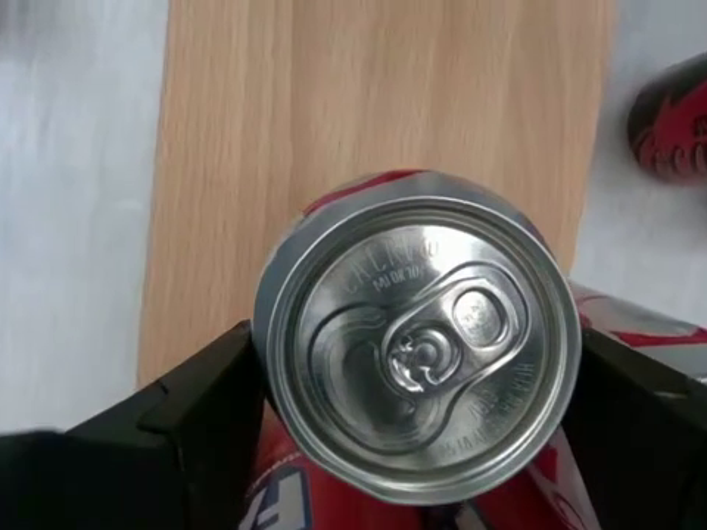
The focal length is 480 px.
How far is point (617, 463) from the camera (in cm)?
7.9
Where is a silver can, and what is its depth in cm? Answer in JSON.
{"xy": [419, 329], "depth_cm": 8.5}
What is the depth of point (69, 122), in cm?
24.9
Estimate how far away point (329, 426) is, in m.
0.09
